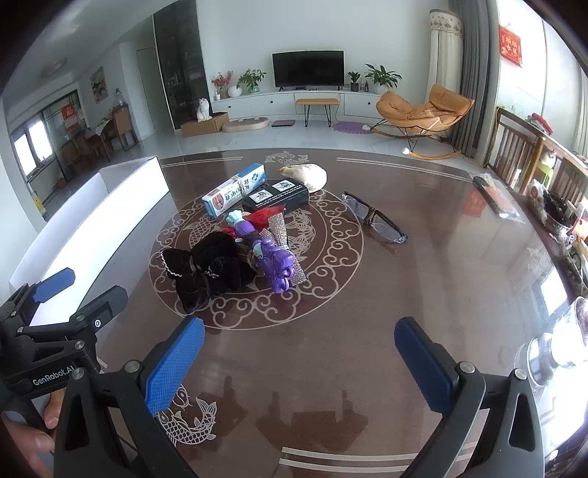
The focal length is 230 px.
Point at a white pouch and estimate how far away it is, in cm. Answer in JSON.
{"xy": [309, 175], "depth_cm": 40.0}
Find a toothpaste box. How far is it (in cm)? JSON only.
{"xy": [233, 195], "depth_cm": 40.6}
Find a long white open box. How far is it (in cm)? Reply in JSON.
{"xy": [110, 206], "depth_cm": 32.6}
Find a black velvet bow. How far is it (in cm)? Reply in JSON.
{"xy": [206, 268], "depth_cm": 27.2}
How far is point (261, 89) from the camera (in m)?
2.375
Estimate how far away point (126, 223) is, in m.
0.379
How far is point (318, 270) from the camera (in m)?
0.301
